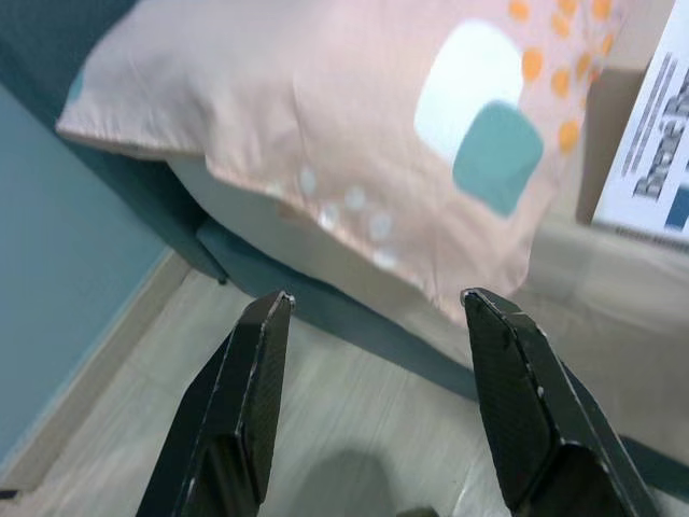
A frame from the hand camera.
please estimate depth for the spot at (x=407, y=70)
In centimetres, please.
The depth is 21.5cm.
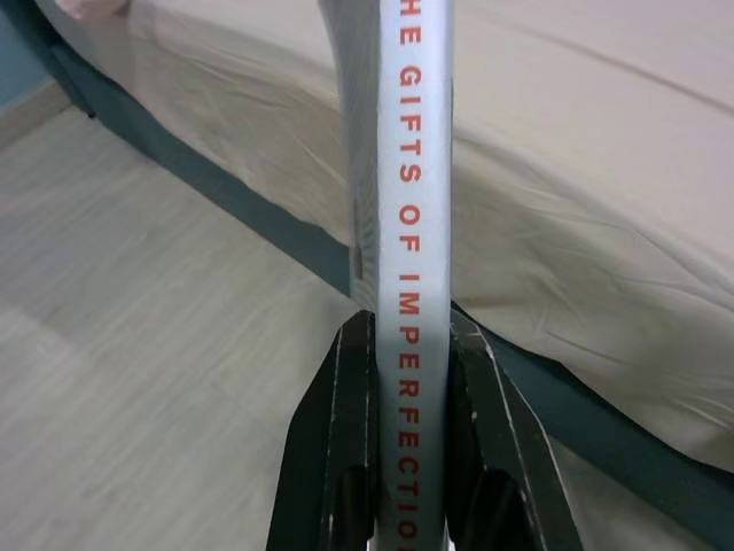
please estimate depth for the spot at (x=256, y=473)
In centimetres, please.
The depth is 72.8cm.
